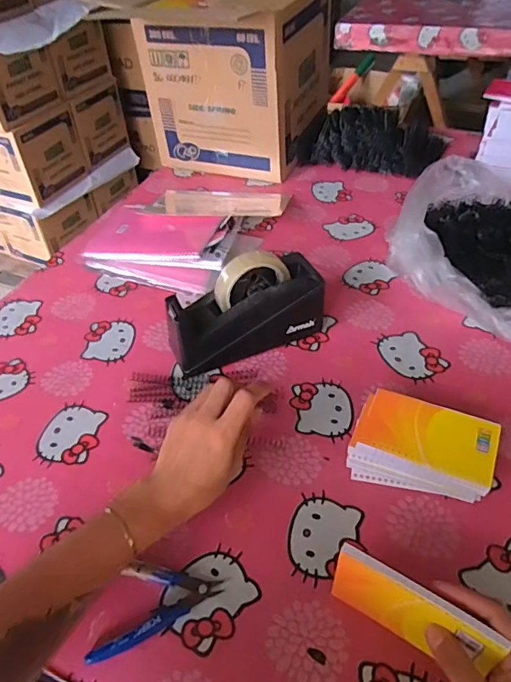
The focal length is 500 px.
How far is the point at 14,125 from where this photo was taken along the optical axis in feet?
6.155

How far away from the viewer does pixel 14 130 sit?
1.876 meters

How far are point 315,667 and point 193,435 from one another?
0.218m

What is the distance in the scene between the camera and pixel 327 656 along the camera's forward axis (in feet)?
1.382

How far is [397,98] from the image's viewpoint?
8.376 ft

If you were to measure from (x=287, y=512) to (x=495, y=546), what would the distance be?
0.658 feet

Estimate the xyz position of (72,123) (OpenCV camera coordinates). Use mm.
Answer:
(-782, -927, 2136)

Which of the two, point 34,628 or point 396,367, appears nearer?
point 34,628

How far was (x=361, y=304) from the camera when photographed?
740 millimetres

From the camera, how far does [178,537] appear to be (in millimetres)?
497

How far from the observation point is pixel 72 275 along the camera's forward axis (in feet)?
2.737

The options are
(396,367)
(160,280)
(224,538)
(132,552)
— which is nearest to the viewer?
(132,552)

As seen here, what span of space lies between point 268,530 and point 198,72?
2.745ft

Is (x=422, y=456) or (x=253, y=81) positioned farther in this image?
(x=253, y=81)

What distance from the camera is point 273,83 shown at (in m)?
0.893

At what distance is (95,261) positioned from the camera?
0.858 meters

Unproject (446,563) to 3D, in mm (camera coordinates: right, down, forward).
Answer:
(179, 208, 468)

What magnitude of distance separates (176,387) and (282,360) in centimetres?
14.4

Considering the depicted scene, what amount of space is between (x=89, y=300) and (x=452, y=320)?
0.548m

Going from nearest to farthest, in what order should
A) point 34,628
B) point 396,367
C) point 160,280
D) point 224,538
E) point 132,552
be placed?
point 34,628
point 132,552
point 224,538
point 396,367
point 160,280

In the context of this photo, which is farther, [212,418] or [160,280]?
[160,280]

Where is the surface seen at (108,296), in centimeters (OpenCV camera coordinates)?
(-23.3, -7.1, 79.6)

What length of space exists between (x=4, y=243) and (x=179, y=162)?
1663mm
